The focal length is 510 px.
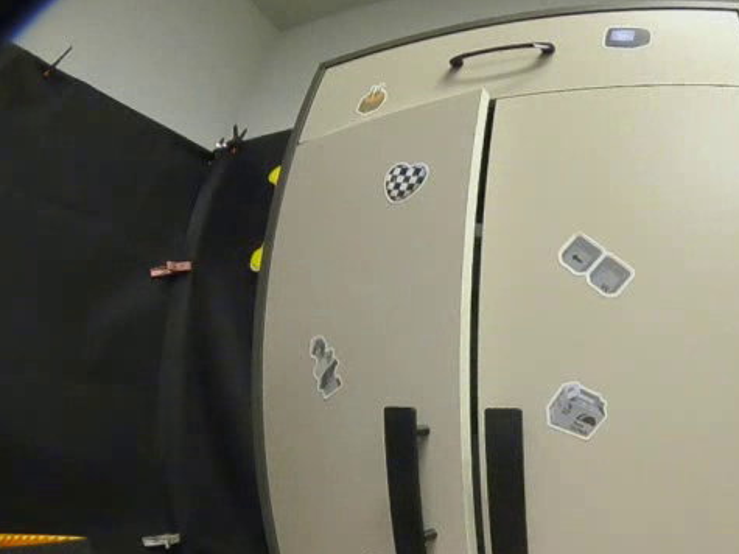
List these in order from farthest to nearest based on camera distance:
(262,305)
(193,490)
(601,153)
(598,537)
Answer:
1. (193,490)
2. (262,305)
3. (601,153)
4. (598,537)

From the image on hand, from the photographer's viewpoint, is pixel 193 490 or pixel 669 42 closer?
pixel 669 42

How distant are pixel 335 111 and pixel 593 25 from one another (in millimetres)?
313

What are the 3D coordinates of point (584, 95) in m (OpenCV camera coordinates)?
(0.168, -0.193, 0.397)

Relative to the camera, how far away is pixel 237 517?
3.467 ft

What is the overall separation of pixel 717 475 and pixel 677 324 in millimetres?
134

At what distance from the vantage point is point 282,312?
1.643 feet

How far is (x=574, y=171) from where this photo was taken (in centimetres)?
37.6

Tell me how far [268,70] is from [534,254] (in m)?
1.47

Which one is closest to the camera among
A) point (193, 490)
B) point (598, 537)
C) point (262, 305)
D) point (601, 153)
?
point (598, 537)

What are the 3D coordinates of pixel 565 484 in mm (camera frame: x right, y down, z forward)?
(133, 170, 308)

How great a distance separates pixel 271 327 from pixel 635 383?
354 mm

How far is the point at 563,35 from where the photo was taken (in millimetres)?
481

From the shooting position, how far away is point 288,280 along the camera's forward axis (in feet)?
1.66

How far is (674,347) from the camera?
30.1 cm

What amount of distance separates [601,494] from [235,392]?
96.9 centimetres

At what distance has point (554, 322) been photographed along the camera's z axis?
0.34 m

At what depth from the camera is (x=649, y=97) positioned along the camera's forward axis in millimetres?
374

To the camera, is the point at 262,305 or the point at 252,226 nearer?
the point at 262,305

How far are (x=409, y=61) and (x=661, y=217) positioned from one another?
1.283 ft

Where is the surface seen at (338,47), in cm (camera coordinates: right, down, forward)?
(-20.0, -83.4, 149.7)

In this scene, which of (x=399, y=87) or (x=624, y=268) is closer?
(x=624, y=268)

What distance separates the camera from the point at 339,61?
0.64 meters
